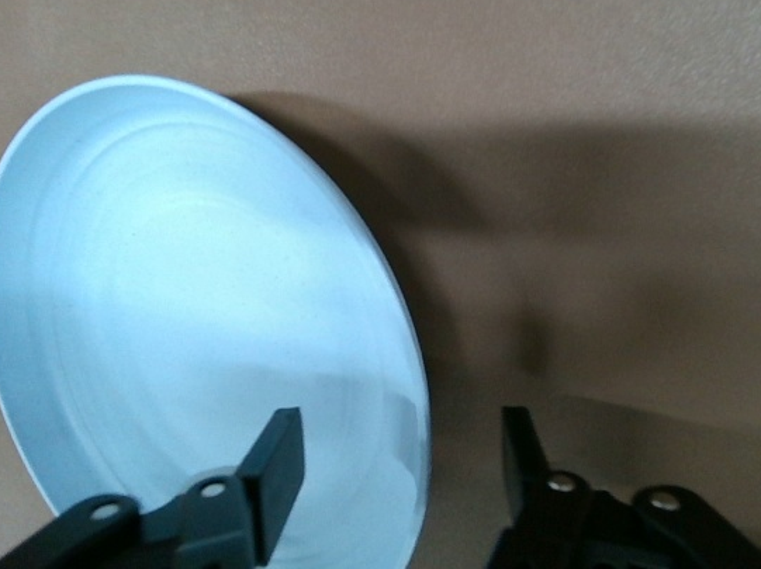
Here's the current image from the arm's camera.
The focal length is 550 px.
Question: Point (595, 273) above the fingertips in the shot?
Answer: Yes.

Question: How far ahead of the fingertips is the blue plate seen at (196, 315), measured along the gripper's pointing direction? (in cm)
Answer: Roughly 4.4 centimeters.

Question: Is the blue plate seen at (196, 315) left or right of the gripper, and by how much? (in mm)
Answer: Left 79 millimeters.

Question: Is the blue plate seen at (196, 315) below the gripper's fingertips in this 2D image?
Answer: No.

